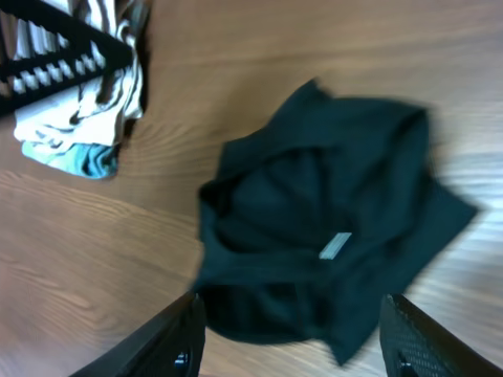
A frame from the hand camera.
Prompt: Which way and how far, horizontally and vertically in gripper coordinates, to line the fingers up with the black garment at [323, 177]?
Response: right: 0.026 m and down: 0.043 m

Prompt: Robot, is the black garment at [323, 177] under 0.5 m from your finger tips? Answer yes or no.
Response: yes

